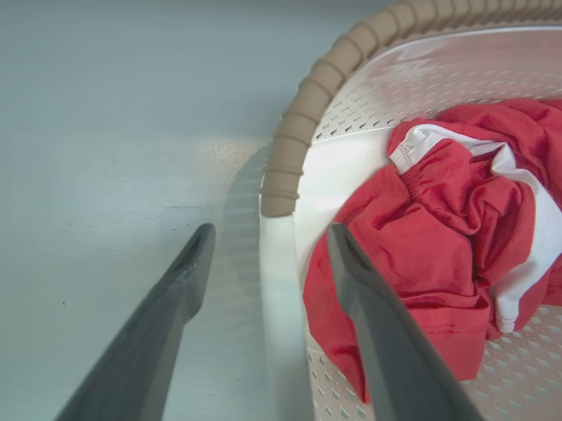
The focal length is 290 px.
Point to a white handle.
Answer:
[274, 281]

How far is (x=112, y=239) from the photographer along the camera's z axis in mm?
201

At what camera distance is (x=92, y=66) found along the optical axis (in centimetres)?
19.2

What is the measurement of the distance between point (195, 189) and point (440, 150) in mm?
179

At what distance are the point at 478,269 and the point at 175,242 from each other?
22.2 centimetres

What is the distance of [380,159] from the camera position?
0.795ft

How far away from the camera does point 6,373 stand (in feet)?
0.595

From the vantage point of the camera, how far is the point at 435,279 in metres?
0.194

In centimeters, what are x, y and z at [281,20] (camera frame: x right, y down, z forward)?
(0.1, -15.1, 23.0)

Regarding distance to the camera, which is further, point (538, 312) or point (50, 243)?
point (538, 312)

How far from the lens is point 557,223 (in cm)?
18.6

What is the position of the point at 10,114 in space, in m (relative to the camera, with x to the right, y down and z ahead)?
(-0.178, -0.064, 0.178)

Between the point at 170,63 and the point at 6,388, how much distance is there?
264mm

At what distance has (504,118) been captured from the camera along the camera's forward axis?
0.654 ft

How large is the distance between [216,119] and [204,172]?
41 mm

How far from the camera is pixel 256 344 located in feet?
0.771

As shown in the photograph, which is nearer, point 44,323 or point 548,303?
point 44,323

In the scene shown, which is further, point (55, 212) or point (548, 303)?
point (548, 303)
